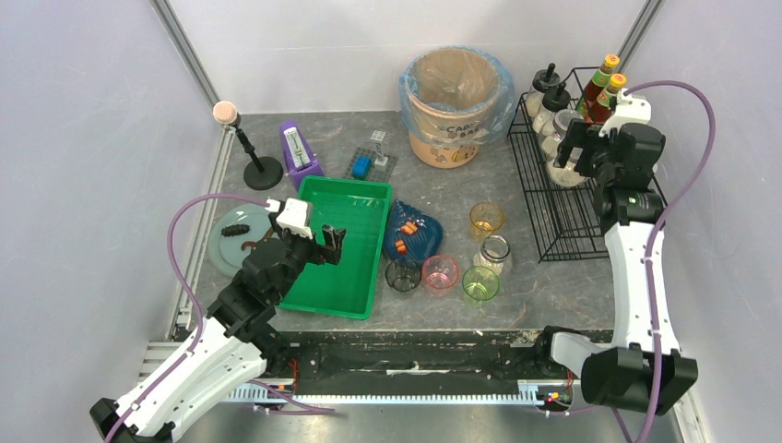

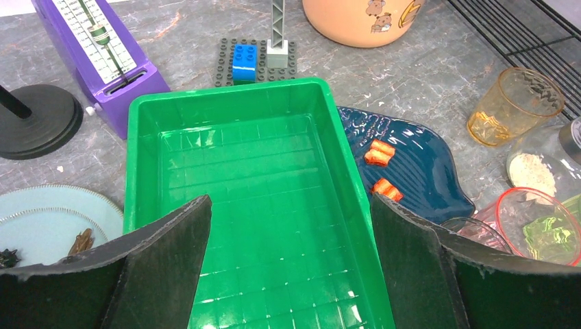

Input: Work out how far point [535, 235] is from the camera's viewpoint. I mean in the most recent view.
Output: 11.9 in
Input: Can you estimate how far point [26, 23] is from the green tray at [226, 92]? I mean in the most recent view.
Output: 15.8 in
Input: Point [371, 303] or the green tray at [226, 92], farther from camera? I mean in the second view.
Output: the green tray at [226, 92]
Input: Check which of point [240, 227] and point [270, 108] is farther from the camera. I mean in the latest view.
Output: point [270, 108]
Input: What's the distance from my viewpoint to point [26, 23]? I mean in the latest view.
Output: 19.0 in
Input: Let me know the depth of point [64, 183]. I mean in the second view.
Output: 14.2 in
